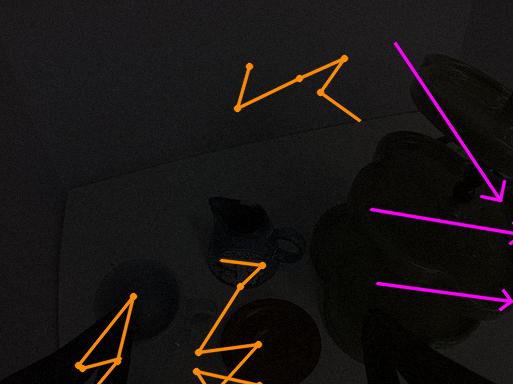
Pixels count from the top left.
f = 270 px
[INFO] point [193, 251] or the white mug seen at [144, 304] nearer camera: the white mug seen at [144, 304]
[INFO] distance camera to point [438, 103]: 0.134 meters
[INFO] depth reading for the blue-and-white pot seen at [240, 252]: 0.291 meters
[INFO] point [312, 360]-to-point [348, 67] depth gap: 0.280 meters
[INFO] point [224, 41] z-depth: 0.408 meters
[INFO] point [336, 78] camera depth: 0.534 meters
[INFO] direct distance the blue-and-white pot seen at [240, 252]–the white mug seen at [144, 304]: 0.122 meters
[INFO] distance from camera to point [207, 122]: 0.503 meters
